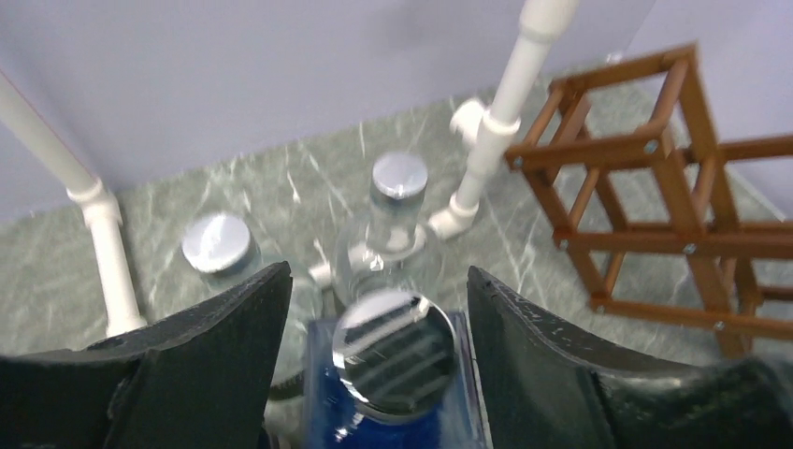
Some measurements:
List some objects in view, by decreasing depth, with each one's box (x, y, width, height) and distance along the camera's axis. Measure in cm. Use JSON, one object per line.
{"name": "white plastic pipe", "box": [309, 263, 23, 26], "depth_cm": 43.7}
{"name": "white plastic pipe", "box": [0, 71, 146, 266], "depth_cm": 43.6}
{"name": "white plastic pipe", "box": [450, 98, 35, 52], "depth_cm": 37.6}
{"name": "brown wooden rack", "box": [505, 45, 288, 312], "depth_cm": 36.7}
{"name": "white plastic pipe", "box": [429, 0, 150, 239], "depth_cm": 35.3}
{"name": "clear glass bottle", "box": [331, 152, 111, 158], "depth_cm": 28.7}
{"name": "clear glass bottle", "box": [181, 212, 143, 228], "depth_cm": 19.5}

